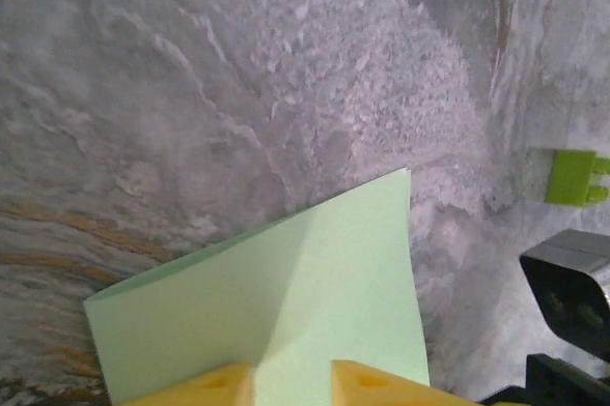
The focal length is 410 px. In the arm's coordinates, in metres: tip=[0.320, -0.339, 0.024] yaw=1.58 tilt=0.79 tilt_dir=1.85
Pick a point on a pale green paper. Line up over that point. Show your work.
Pale green paper: at (288, 292)
Where the gripper would land: (266, 369)
Gap right in the image ≈ 0.007 m
Gap up in the image ≈ 0.018 m
Image right, in the arm's axes = (cos(yaw), sin(yaw)) = (cos(1.58), sin(1.58)) = (-0.009, 1.000)
Image up, in the arm's axes = (-sin(yaw), cos(yaw)) = (-1.000, -0.009)
Move = gap right * image right + gap up * image up = 0.007 * (-0.009, 1.000) + 0.018 * (-1.000, -0.009) = (-0.018, 0.007) m
New position = tip + move = (0.320, -0.339) + (-0.018, 0.007) = (0.302, -0.332) m
Length of the move = sqrt((-0.018)^2 + 0.007^2) = 0.019 m
Lined up before the move (within 0.02 m)? 0.019 < 0.02, so yes
